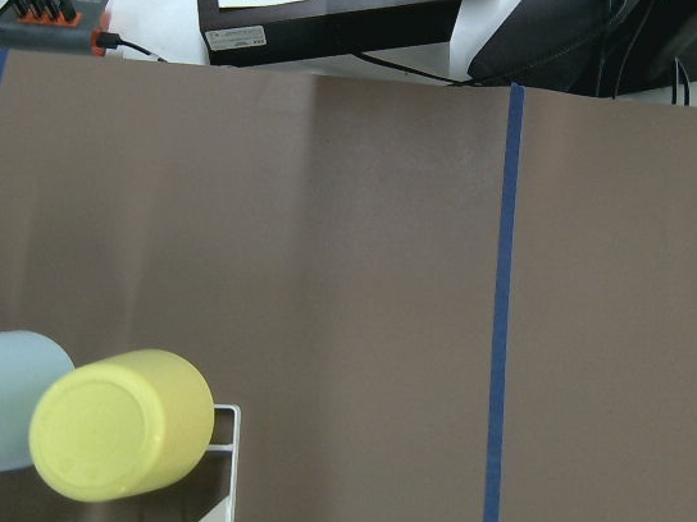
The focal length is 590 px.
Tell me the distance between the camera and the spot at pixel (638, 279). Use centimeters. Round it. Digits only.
42
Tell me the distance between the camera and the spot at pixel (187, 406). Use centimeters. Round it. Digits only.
29
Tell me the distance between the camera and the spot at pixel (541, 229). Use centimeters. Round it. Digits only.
43
